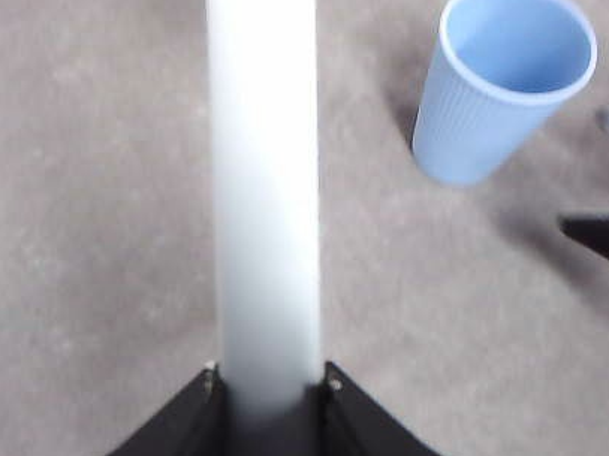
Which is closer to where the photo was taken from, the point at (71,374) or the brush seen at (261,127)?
brush seen at (261,127)
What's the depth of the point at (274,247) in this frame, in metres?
0.113
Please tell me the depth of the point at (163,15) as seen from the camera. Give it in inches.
19.6
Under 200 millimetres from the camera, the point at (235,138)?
yes
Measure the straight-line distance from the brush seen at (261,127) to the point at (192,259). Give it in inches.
11.9
